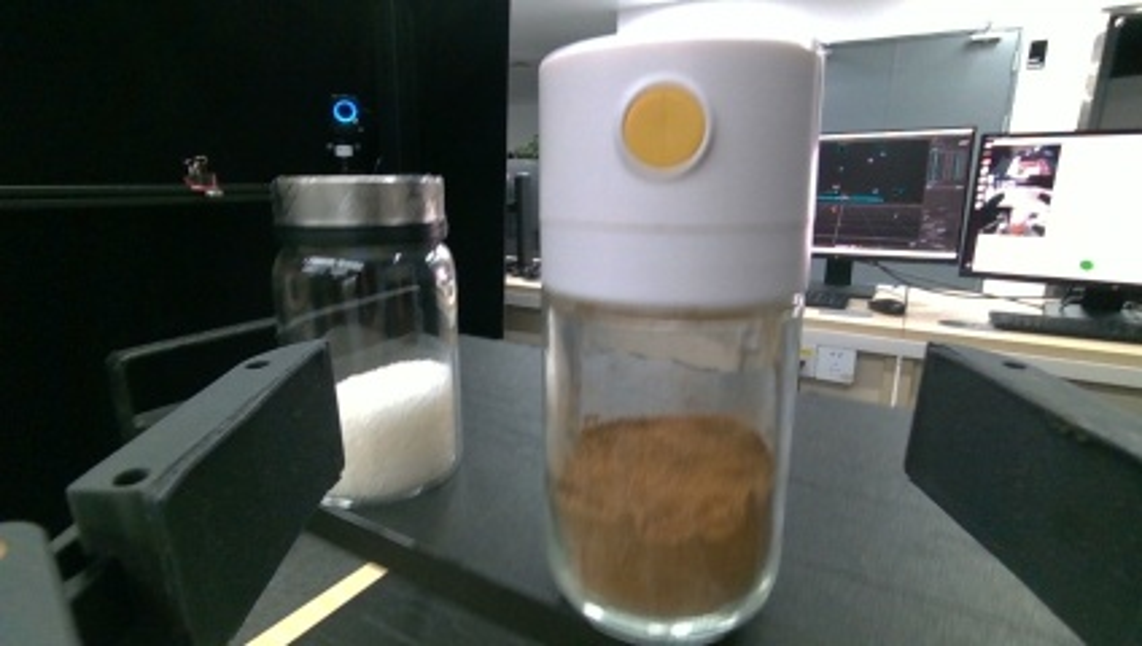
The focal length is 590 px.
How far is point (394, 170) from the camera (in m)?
1.587
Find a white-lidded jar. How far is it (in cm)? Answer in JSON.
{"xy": [663, 485], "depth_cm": 12.3}
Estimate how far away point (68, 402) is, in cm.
109.3
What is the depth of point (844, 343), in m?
1.408
